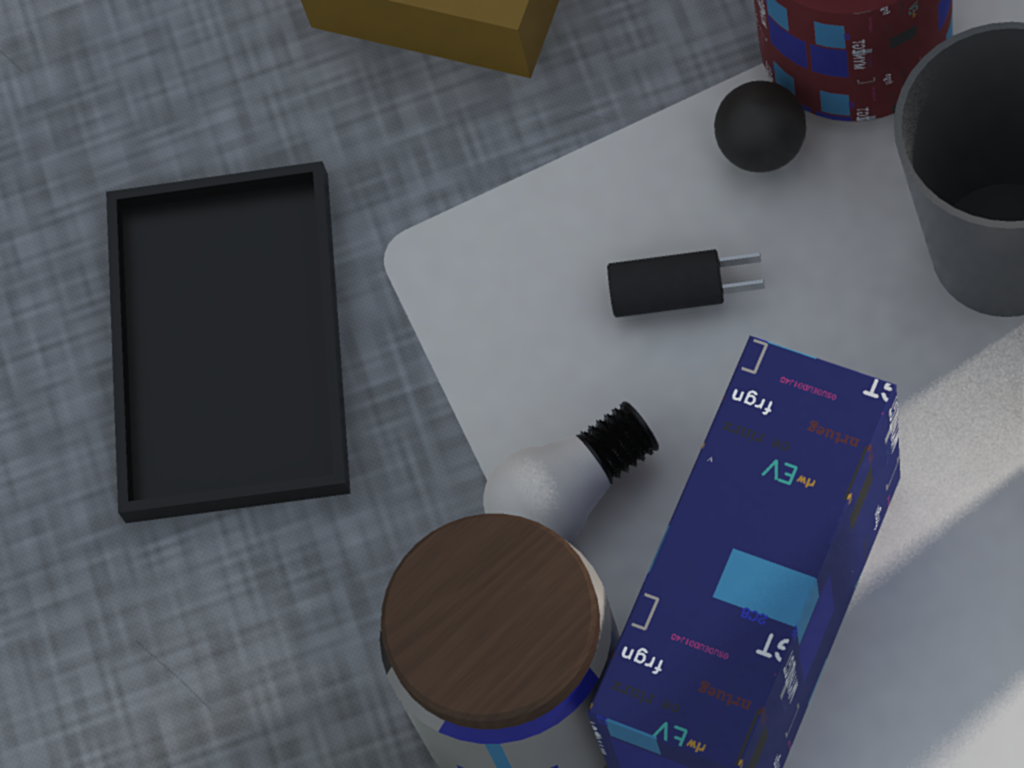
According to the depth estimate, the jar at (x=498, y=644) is 1.13 m from the camera.
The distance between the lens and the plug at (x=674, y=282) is 1.28 m.
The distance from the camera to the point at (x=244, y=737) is 1.25 m.
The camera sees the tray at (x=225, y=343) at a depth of 1.32 m.
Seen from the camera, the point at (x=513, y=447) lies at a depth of 1.28 m.
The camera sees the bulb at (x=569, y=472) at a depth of 1.23 m.
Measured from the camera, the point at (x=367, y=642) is 1.26 m away.
